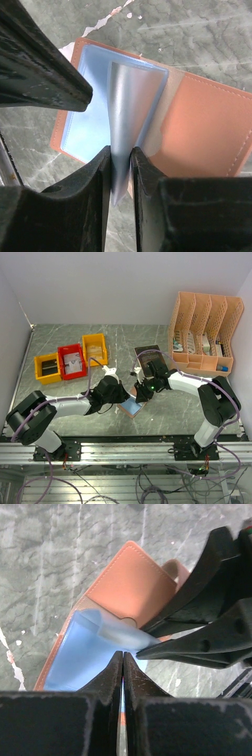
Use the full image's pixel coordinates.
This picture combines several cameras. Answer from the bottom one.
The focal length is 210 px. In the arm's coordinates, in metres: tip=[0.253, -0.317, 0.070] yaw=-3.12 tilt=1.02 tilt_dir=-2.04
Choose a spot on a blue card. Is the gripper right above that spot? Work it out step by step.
Blue card: pixel (76, 659)
Going straight down, the gripper lands at: (99, 651)
Error right in the picture ≈ -0.019 m
Error up in the picture ≈ -0.005 m
Picture right, in the arm's axes = (cos(yaw), sin(yaw)) = (cos(-3.12), sin(-3.12)) = (-1.000, -0.022)
Picture up, in the arm's axes = (-sin(yaw), cos(yaw)) = (0.022, -1.000)
Move = error right × picture right + error up × picture up = -0.019 × (-1.000, -0.022) + (-0.005) × (0.022, -1.000) = (0.019, 0.005) m
New position = tip + move = (0.253, -0.317) + (0.019, 0.005) = (0.272, -0.312) m
Distance to move = √(0.019² + 0.005²) = 0.01965 m
Lined up (within 0.02 m)? 0.01965 < 0.02, so yes
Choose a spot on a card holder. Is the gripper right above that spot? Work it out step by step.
Card holder: pixel (134, 583)
Going straight down, the gripper lands at: (99, 651)
Error right in the picture ≈ 0.024 m
Error up in the picture ≈ 0.060 m
Picture right, in the arm's axes = (cos(yaw), sin(yaw)) = (cos(-3.12), sin(-3.12)) = (-1.000, -0.022)
Picture up, in the arm's axes = (-sin(yaw), cos(yaw)) = (0.022, -1.000)
Move = error right × picture right + error up × picture up = 0.024 × (-1.000, -0.022) + 0.060 × (0.022, -1.000) = (-0.023, -0.061) m
New position = tip + move = (0.253, -0.317) + (-0.023, -0.061) = (0.230, -0.378) m
Distance to move = √((-0.023)² + (-0.061)²) = 0.065 m
Lined up (within 0.02 m)? 0.065 ≥ 0.02, so no
